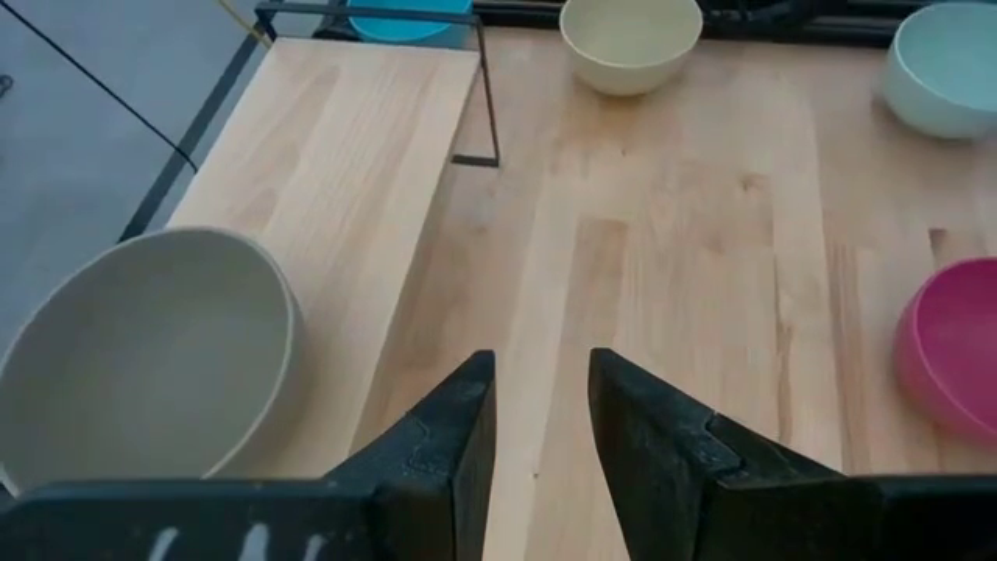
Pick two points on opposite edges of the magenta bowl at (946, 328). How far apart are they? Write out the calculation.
Physical size ≈ 12.0 cm
Opposite edges: (945, 268), (945, 426)
Apparent size = 426 − 268 = 158 px
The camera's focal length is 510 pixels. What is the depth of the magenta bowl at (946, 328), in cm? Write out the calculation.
Depth = focal length × physical size / apparent size = 510 × 12.0 / 158 = 38.7 cm
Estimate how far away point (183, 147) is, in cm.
179.0
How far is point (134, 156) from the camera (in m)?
1.787
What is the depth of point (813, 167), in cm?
52.3
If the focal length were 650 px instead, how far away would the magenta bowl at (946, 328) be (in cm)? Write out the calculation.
Depth = focal length × physical size / apparent size = 650 × 12.0 / 158 = 49.4 cm
